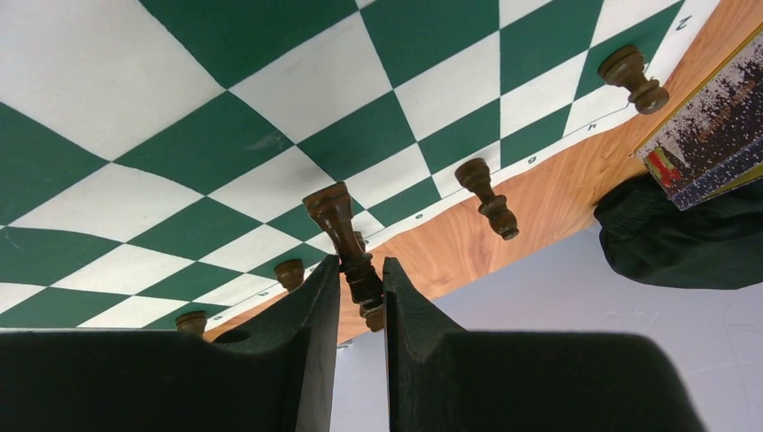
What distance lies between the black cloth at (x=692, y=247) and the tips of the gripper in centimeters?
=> It's 37 cm.
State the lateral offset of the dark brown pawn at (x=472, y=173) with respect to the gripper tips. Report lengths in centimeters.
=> 5 cm to the right or so.
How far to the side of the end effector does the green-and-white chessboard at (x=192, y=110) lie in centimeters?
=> About 4 cm to the left, I think.
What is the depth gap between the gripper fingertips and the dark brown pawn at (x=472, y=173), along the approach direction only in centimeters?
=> Something like 6 cm.
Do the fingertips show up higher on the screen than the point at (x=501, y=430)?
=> Yes.
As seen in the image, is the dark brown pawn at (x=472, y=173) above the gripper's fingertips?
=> Yes.
